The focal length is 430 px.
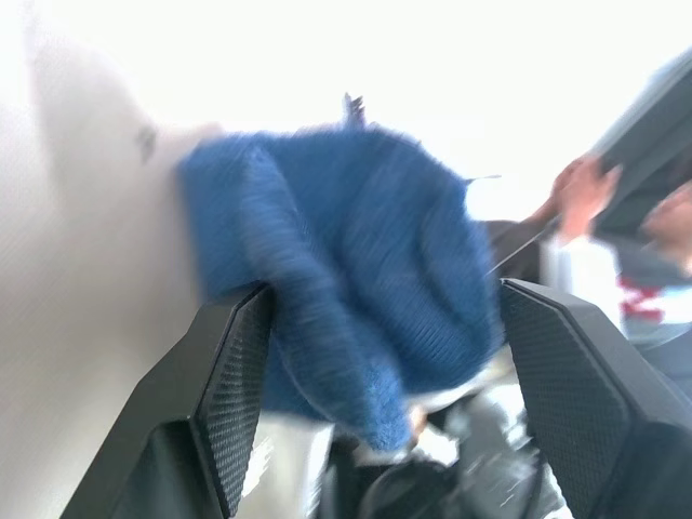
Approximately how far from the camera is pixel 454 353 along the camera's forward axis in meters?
0.10

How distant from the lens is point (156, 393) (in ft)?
0.21

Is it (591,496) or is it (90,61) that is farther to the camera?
(90,61)

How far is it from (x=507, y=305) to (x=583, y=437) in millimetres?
33

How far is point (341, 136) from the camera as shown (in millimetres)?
116

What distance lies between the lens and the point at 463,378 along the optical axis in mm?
102

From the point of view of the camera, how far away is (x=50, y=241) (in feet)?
0.26

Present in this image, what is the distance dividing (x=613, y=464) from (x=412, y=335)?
4.7cm

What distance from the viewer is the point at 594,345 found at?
0.225ft

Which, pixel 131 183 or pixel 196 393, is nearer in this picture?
pixel 196 393

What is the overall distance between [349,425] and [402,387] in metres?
0.02

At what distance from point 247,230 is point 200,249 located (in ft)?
0.06

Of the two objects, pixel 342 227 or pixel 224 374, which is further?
pixel 342 227

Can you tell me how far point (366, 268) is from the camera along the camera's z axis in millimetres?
103

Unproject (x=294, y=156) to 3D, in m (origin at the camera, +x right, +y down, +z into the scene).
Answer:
(-0.014, -0.028, 0.113)

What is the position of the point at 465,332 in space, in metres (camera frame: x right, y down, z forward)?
(0.028, 0.017, 0.100)

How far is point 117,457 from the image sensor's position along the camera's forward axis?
56mm

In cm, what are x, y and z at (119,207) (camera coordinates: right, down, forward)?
(-5.1, -1.2, 9.5)

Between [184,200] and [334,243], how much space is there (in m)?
0.04

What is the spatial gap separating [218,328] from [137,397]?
0.054ft

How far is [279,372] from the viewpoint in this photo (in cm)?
10.6
